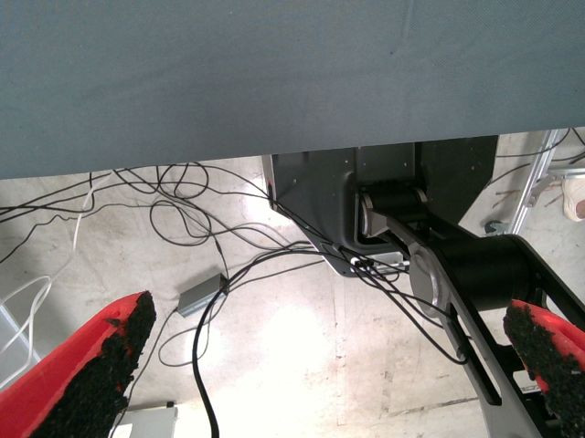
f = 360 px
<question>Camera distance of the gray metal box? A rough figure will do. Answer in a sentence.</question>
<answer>The gray metal box appears at a camera distance of 1.46 metres.</answer>
